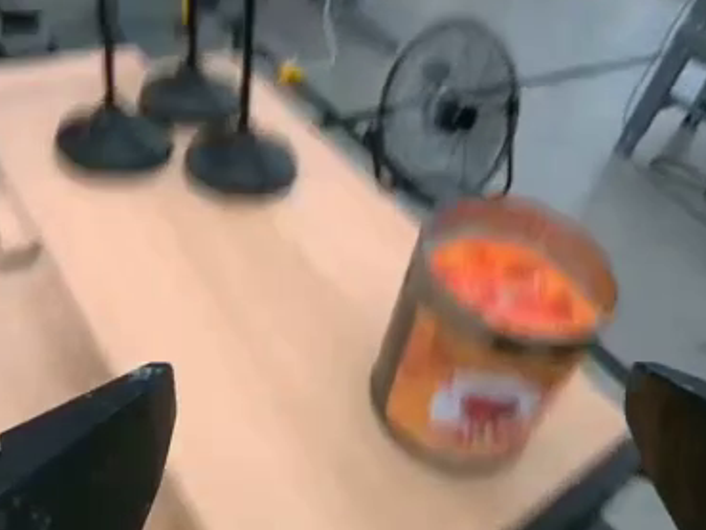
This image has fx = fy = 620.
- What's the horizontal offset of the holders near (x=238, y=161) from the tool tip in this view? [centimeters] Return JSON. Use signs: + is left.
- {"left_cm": 7.1}
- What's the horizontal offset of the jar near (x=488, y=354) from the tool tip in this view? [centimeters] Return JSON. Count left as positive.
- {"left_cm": -4.1}
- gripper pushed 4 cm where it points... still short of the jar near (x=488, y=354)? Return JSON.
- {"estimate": true}
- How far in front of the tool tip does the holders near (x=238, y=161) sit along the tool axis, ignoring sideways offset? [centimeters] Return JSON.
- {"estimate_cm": 27.4}
